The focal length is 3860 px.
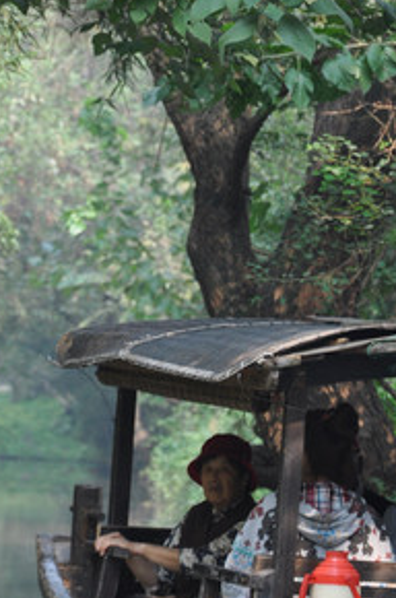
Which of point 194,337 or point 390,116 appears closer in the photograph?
point 194,337

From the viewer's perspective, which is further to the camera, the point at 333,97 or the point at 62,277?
the point at 62,277

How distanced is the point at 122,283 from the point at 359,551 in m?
27.9

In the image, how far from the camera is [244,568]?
15.1 meters

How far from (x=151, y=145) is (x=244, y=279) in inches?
1325

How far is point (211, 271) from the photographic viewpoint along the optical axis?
25708 mm

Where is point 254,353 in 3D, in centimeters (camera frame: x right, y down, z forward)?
(20, 19, 1343)

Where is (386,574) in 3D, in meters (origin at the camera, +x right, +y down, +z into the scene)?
(0.67, 0.98, 13.75)

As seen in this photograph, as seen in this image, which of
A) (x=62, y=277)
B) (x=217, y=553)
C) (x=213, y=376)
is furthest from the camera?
(x=62, y=277)

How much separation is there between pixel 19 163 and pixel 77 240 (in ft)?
14.4

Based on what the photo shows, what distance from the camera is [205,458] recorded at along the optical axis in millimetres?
16624

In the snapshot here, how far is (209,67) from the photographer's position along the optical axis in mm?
18052

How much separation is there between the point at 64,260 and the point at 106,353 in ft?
204

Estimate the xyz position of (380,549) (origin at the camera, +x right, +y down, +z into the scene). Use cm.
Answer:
(71, 97, 1499)

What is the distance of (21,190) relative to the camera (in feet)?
252

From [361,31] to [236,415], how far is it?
29700 millimetres

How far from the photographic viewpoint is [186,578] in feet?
56.7

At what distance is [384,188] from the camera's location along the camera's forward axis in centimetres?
2401

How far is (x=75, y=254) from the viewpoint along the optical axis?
3109 inches

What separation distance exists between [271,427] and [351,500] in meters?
9.38

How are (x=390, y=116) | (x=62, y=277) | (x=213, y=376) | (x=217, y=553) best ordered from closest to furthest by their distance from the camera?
1. (x=213, y=376)
2. (x=217, y=553)
3. (x=390, y=116)
4. (x=62, y=277)

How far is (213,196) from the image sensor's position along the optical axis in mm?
25592

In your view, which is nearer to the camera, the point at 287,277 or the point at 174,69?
the point at 174,69
